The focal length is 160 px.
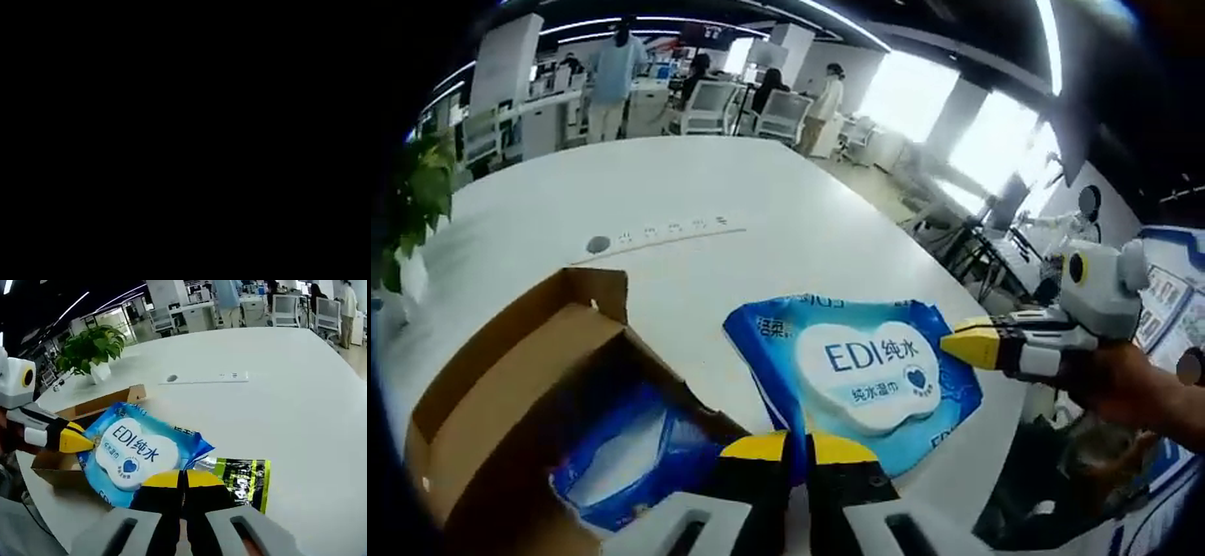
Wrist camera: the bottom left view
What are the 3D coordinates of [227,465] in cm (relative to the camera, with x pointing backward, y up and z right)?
(-25.4, -8.4, 7.5)

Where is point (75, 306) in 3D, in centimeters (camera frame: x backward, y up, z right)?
(-365.6, 404.9, -413.6)

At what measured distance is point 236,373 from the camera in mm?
447

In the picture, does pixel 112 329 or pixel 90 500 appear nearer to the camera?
pixel 90 500

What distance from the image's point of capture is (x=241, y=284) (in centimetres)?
167.5

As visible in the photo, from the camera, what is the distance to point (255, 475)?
0.22m

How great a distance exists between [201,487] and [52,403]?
1.15m

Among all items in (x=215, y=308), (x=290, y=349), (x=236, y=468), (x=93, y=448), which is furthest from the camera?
(x=215, y=308)

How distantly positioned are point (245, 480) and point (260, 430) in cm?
11.1

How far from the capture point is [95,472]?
0.15m

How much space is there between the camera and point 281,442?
0.25 m

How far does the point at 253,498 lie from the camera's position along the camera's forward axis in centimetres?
19.9

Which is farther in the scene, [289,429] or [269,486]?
[289,429]

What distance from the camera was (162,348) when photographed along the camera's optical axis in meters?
0.83

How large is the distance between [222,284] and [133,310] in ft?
14.38

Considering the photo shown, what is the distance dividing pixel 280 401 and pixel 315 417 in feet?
0.32

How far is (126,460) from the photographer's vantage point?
0.480 ft

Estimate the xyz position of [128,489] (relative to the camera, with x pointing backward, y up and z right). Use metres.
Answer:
(-0.127, -0.067, -0.050)

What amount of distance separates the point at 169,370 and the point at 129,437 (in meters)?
0.46

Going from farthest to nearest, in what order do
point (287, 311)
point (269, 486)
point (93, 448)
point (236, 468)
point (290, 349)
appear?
point (287, 311), point (290, 349), point (236, 468), point (269, 486), point (93, 448)

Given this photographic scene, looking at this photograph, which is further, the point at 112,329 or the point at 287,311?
the point at 287,311

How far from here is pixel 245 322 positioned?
7.372ft

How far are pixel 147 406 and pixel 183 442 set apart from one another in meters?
0.32
